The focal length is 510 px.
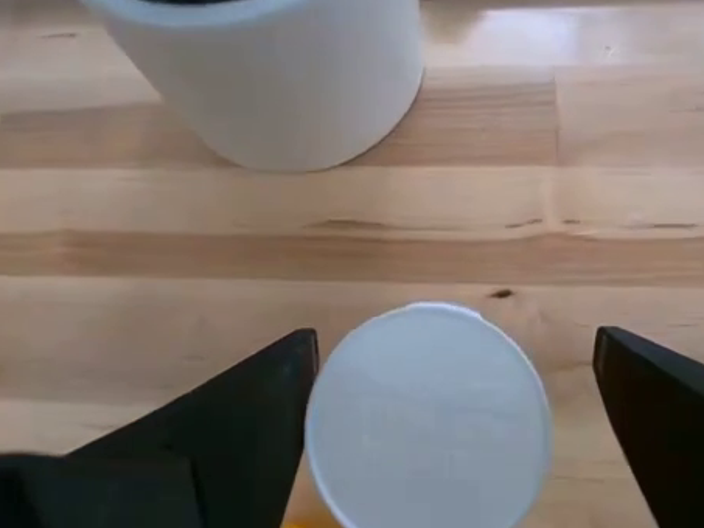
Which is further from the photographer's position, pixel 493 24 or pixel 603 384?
pixel 493 24

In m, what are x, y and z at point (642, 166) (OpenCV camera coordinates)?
(0.100, -0.034, 0.163)

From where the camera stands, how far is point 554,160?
171 millimetres

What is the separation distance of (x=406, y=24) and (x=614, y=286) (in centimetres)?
10.9

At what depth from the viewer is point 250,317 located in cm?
17.7

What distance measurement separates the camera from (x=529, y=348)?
15.2 centimetres

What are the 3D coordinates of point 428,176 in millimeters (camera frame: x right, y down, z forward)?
(28, -32, 180)

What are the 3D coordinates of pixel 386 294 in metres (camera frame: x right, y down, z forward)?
(0.012, 0.010, 0.169)

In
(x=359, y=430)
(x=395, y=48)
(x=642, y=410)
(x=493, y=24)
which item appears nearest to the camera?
(x=642, y=410)

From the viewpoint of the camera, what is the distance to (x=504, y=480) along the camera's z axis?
0.317ft

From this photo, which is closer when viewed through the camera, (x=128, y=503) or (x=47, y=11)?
(x=128, y=503)

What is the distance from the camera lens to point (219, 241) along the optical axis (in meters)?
0.19

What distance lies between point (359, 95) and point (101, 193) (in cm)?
11.1

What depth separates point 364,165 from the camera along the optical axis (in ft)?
0.62

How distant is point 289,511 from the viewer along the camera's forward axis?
0.505 ft

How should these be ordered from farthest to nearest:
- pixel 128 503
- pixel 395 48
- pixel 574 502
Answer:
pixel 395 48 → pixel 574 502 → pixel 128 503

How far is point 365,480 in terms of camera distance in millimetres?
102

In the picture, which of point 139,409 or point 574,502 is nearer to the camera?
point 574,502

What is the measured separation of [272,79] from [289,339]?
0.266 feet

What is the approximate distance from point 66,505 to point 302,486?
0.12m

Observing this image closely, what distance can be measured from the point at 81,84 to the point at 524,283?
0.20 meters

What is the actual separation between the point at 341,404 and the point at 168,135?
0.15 metres

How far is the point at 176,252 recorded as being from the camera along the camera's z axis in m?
0.19
